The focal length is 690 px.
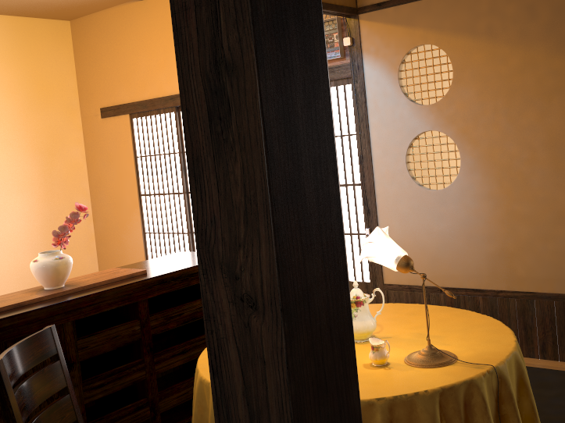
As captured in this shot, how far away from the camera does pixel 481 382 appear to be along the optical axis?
2.39 meters

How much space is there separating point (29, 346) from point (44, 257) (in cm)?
77

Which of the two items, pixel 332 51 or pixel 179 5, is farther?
pixel 332 51

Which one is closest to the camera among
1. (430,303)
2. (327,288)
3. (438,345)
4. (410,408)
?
(327,288)

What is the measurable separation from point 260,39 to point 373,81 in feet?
14.8

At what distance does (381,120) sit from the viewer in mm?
5007

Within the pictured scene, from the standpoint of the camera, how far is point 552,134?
4246mm

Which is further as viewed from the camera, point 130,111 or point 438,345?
point 130,111

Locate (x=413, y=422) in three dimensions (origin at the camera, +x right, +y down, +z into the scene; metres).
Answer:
(0.43, 0.69, 2.29)

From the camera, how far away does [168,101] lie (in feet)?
21.0

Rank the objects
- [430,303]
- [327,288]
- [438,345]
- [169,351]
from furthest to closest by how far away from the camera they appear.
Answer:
1. [430,303]
2. [169,351]
3. [438,345]
4. [327,288]

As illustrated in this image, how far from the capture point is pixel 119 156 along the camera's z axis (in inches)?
276

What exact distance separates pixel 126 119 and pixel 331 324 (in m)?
6.44

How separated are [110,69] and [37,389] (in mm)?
4943

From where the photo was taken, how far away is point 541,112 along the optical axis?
4.27 metres

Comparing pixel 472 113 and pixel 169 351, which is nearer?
pixel 169 351

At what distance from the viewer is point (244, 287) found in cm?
66

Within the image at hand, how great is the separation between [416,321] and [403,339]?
0.85ft

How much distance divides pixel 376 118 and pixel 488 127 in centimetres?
86

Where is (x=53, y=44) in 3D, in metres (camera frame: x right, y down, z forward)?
(-2.34, -1.71, 7.07)

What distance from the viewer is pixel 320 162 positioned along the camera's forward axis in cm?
68

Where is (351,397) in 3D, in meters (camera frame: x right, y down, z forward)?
(0.07, 0.19, 0.71)

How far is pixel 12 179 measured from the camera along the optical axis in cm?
673
